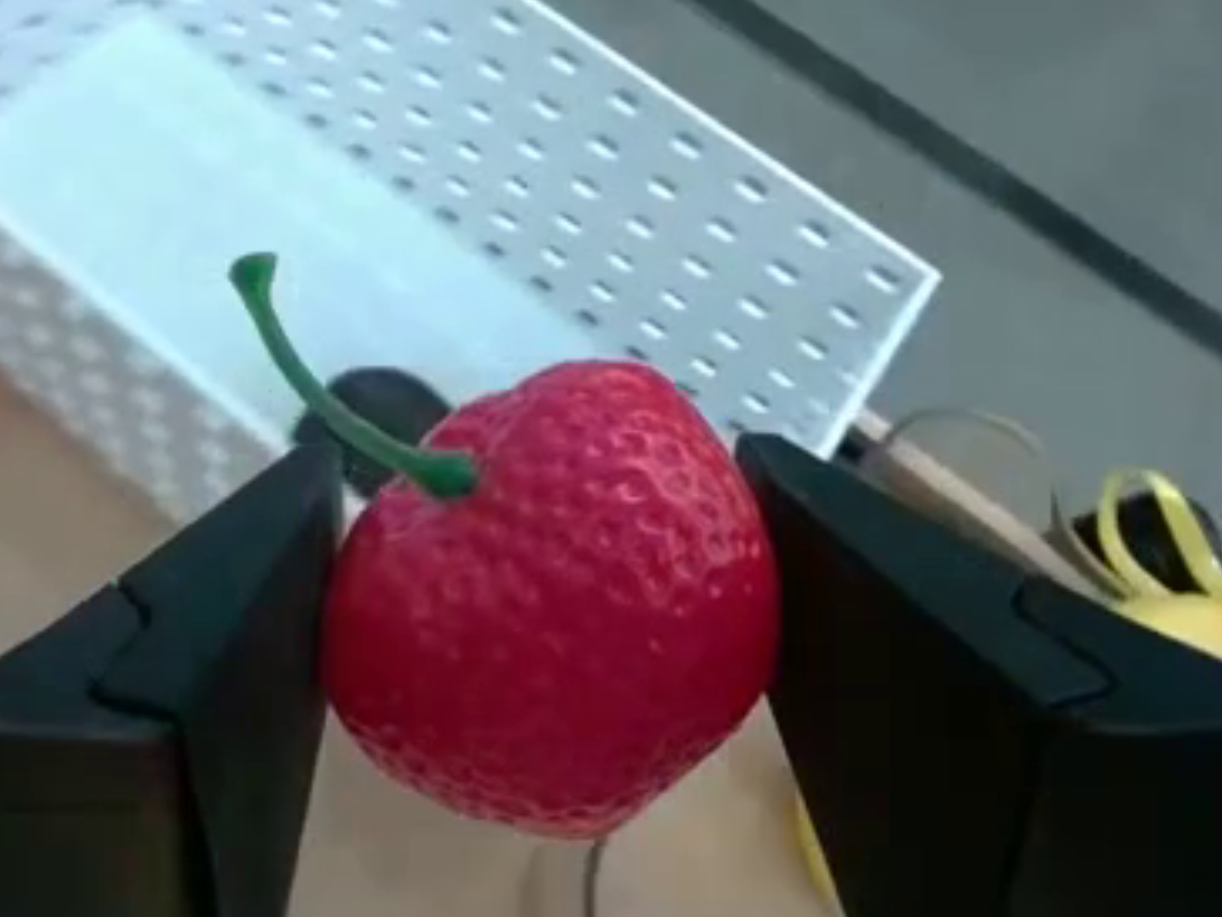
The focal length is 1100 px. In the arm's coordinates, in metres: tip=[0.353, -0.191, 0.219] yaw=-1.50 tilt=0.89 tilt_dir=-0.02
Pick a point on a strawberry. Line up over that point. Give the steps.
Strawberry: pixel (555, 599)
Spot straight below the gripper: (560, 500)
Error right in the image: about -0.005 m
Error up in the image: about -0.016 m
Image right, in the arm's axes = (cos(yaw), sin(yaw)) = (cos(-1.50), sin(-1.50)) = (0.071, -0.997)
Image up, in the arm's axes = (-sin(yaw), cos(yaw)) = (0.997, 0.071)
Move = error right * image right + error up * image up = -0.005 * (0.071, -0.997) + (-0.016) * (0.997, 0.071) = (-0.016, 0.004) m
Target = tip + move = (0.353, -0.191) + (-0.016, 0.004) = (0.337, -0.187) m
Distance to move = sqrt((-0.016)^2 + 0.004^2) = 0.016 m
Lined up to begin with (within 0.02 m)? 0.016 < 0.02, so yes
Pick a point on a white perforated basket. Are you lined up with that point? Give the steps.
White perforated basket: pixel (391, 156)
Spot straight below the gripper: (560, 500)
Error right in the image: about -0.011 m
Error up in the image: about 0.199 m
Image right, in the arm's axes = (cos(yaw), sin(yaw)) = (cos(-1.50), sin(-1.50)) = (0.071, -0.997)
Image up, in the arm's axes = (-sin(yaw), cos(yaw)) = (0.997, 0.071)
Move = error right * image right + error up * image up = -0.011 * (0.071, -0.997) + 0.199 * (0.997, 0.071) = (0.198, 0.025) m
Target = tip + move = (0.353, -0.191) + (0.198, 0.025) = (0.551, -0.166) m
Distance to move = sqrt(0.198^2 + 0.025^2) = 0.200 m
Lined up (within 0.02 m)? 0.200 >= 0.02, so no
